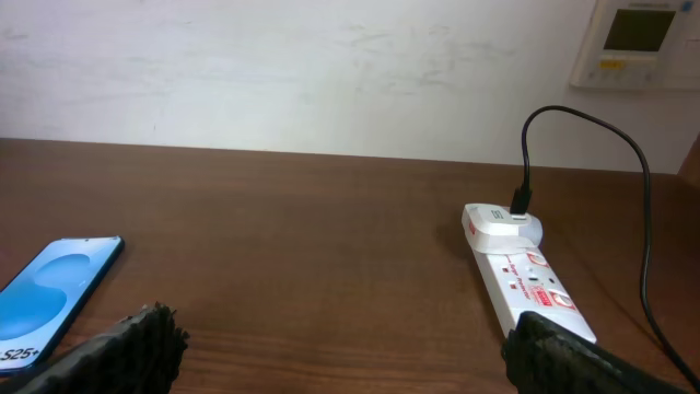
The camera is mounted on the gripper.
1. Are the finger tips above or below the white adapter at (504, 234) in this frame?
Below
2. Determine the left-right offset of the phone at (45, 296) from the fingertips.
Left by 26.4 centimetres
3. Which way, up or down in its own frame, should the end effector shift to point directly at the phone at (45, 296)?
Down
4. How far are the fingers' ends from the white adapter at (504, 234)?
29.3 centimetres
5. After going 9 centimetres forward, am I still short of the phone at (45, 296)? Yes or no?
Yes
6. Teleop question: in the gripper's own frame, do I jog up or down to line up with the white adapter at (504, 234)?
Down
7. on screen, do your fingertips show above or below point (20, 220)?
Below
